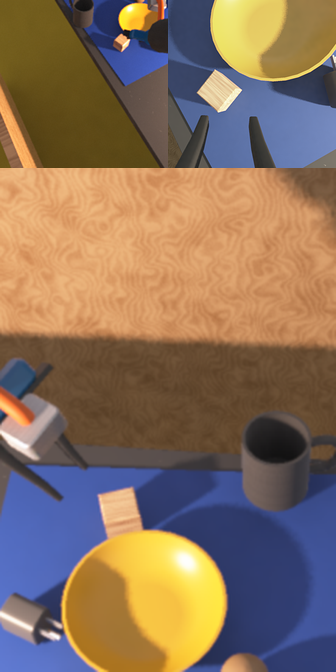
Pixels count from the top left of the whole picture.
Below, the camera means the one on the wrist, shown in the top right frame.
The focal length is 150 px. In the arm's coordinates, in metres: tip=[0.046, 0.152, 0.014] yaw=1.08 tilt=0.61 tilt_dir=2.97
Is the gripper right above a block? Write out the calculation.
Block: at (218, 91)
Where the gripper would land if lowered straight down: (244, 113)
Gap right in the picture ≈ -0.024 m
Gap up in the picture ≈ 0.027 m
Picture right, in the arm's axes = (cos(yaw), sin(yaw)) = (cos(1.08), sin(1.08)) = (0.471, 0.882)
Picture up, in the arm's axes = (-sin(yaw), cos(yaw)) = (-0.882, 0.471)
Move = gap right * picture right + gap up * picture up = -0.024 * (0.471, 0.882) + 0.027 * (-0.882, 0.471) = (-0.035, -0.008) m
Target = tip + move = (0.046, 0.152) + (-0.035, -0.008) = (0.011, 0.144) m
Distance to move = sqrt((-0.035)^2 + (-0.008)^2) = 0.036 m
Lined up (within 0.02 m)? 0.036 >= 0.02, so no
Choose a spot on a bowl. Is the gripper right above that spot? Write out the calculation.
Bowl: at (277, 35)
Where the gripper would land if lowered straight down: (244, 113)
Gap right in the picture ≈ 0.043 m
Gap up in the picture ≈ 0.102 m
Picture right, in the arm's axes = (cos(yaw), sin(yaw)) = (cos(1.08), sin(1.08)) = (0.471, 0.882)
Picture up, in the arm's axes = (-sin(yaw), cos(yaw)) = (-0.882, 0.471)
Move = gap right * picture right + gap up * picture up = 0.043 * (0.471, 0.882) + 0.102 * (-0.882, 0.471) = (-0.070, 0.086) m
Target = tip + move = (0.046, 0.152) + (-0.070, 0.086) = (-0.024, 0.238) m
Distance to move = sqrt((-0.070)^2 + 0.086^2) = 0.111 m
Lined up (within 0.02 m)? 0.111 >= 0.02, so no
